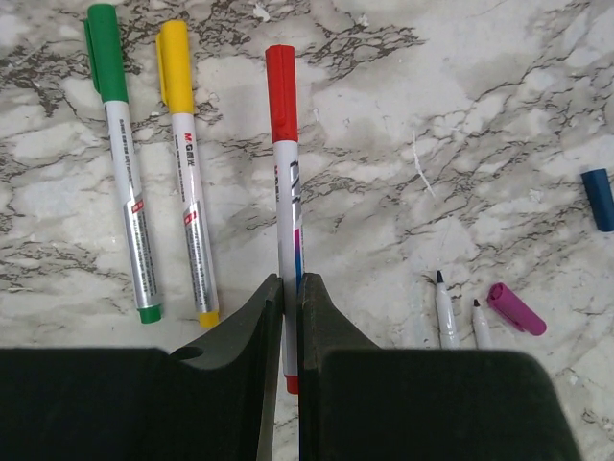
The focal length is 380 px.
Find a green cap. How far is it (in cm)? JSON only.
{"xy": [106, 61], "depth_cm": 16.2}
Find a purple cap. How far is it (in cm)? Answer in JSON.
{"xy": [502, 300], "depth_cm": 21.6}
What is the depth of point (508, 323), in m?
0.23
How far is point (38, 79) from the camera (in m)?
0.16
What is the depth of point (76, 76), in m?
0.17
